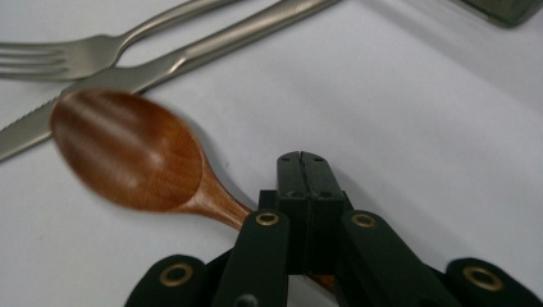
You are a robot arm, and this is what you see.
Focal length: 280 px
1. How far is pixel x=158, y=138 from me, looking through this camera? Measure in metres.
around 0.092 m
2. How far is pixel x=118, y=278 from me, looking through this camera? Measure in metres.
around 0.101 m
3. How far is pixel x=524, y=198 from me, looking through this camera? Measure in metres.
around 0.105 m
